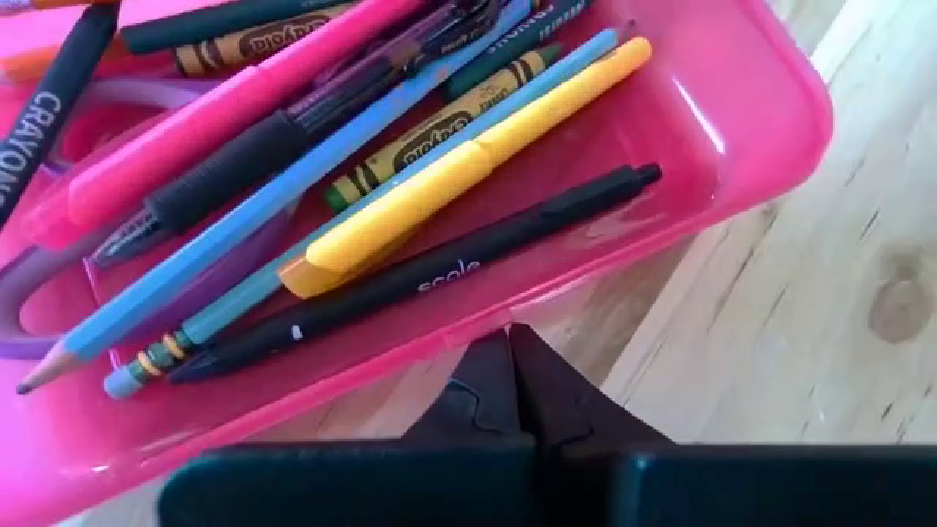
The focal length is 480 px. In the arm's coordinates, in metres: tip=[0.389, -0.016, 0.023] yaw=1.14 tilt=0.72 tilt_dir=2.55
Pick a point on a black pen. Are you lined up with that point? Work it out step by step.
Black pen: at (441, 271)
Going straight down, the gripper lands at: (496, 365)
Offset right in the image ≈ -0.017 m
Offset up in the image ≈ 0.022 m
Image right, in the arm's axes = (cos(yaw), sin(yaw)) = (cos(1.14), sin(1.14)) = (0.418, 0.909)
Image up, in the arm's axes = (-sin(yaw), cos(yaw)) = (-0.909, 0.418)
Move = offset right * image right + offset up * image up = -0.017 * (0.418, 0.909) + 0.022 * (-0.909, 0.418) = (-0.027, -0.006) m
New position = tip + move = (0.389, -0.016) + (-0.027, -0.006) = (0.362, -0.022) m
Length of the move = sqrt((-0.027)^2 + (-0.006)^2) = 0.028 m
Lined up (within 0.02 m)? 0.028 >= 0.02, so no
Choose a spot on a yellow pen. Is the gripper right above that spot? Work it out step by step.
Yellow pen: at (469, 152)
Going straight down, the gripper lands at: (496, 365)
Offset right in the image ≈ -0.011 m
Offset up in the image ≈ 0.049 m
Image right, in the arm's axes = (cos(yaw), sin(yaw)) = (cos(1.14), sin(1.14)) = (0.418, 0.909)
Image up, in the arm's axes = (-sin(yaw), cos(yaw)) = (-0.909, 0.418)
Move = offset right * image right + offset up * image up = -0.011 * (0.418, 0.909) + 0.049 * (-0.909, 0.418) = (-0.049, 0.010) m
New position = tip + move = (0.389, -0.016) + (-0.049, 0.010) = (0.340, -0.006) m
Length of the move = sqrt((-0.049)^2 + 0.010^2) = 0.050 m
Lined up (within 0.02 m)? 0.050 >= 0.02, so no
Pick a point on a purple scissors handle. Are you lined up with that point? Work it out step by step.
Purple scissors handle: at (30, 278)
Going straight down, the gripper lands at: (496, 365)
Offset right in the image ≈ -0.113 m
Offset up in the image ≈ 0.015 m
Image right, in the arm's axes = (cos(yaw), sin(yaw)) = (cos(1.14), sin(1.14)) = (0.418, 0.909)
Image up, in the arm's axes = (-sin(yaw), cos(yaw)) = (-0.909, 0.418)
Move = offset right * image right + offset up * image up = -0.113 * (0.418, 0.909) + 0.015 * (-0.909, 0.418) = (-0.061, -0.096) m
New position = tip + move = (0.389, -0.016) + (-0.061, -0.096) = (0.328, -0.112) m
Length of the move = sqrt((-0.061)^2 + (-0.096)^2) = 0.114 m
Lined up (within 0.02 m)? 0.114 >= 0.02, so no
